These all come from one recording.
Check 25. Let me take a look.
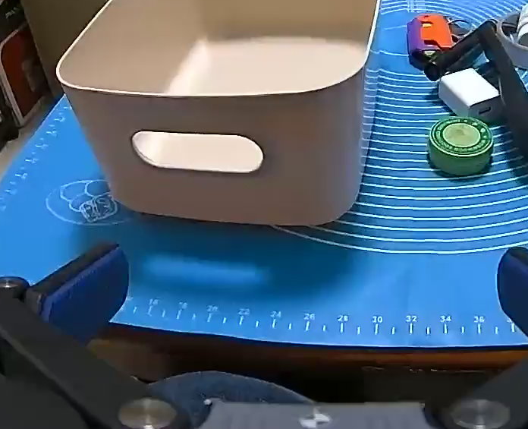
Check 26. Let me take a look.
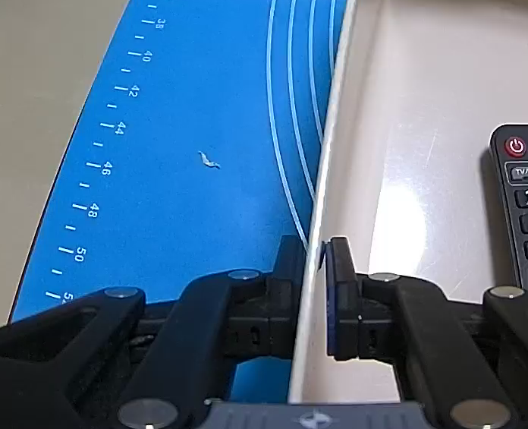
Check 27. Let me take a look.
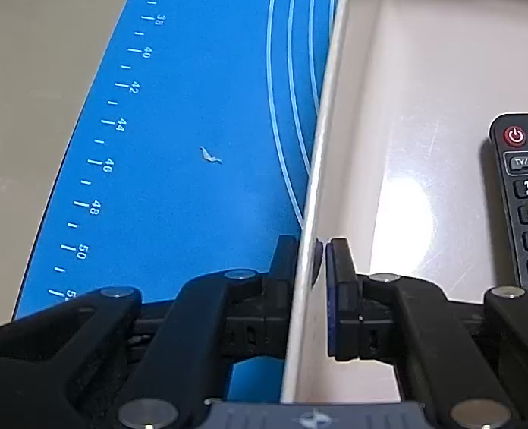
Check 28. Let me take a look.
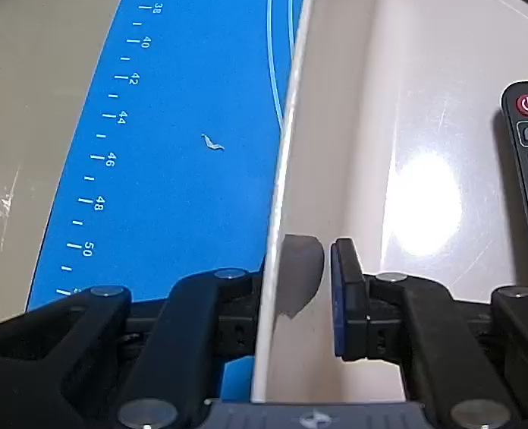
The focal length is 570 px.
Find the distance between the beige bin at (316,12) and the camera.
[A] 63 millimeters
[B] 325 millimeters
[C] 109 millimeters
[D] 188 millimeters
[C] 109 millimeters
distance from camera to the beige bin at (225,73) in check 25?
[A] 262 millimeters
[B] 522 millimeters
[B] 522 millimeters
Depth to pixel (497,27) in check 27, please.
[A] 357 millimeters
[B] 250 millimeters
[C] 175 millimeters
[B] 250 millimeters
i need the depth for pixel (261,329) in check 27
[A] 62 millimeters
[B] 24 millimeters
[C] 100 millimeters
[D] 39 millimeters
[C] 100 millimeters
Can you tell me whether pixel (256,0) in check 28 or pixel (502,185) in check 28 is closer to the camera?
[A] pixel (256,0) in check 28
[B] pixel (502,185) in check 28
[B] pixel (502,185) in check 28
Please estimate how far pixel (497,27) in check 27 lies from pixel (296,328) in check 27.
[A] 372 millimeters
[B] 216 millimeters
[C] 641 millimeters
[B] 216 millimeters
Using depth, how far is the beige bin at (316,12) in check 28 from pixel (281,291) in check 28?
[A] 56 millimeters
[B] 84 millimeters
[A] 56 millimeters
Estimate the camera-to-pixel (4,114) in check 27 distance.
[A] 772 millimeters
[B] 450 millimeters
[A] 772 millimeters
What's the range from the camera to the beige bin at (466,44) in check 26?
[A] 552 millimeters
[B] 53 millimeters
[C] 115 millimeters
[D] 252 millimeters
[D] 252 millimeters
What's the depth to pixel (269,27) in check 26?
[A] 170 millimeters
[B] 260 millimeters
[B] 260 millimeters
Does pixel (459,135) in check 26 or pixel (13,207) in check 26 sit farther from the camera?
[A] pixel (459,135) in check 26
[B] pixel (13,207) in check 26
[B] pixel (13,207) in check 26
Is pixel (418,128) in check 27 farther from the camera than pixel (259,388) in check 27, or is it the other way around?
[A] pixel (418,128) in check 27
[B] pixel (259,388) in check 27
[A] pixel (418,128) in check 27
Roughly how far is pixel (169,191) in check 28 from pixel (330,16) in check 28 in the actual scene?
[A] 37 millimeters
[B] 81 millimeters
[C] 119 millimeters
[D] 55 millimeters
[C] 119 millimeters
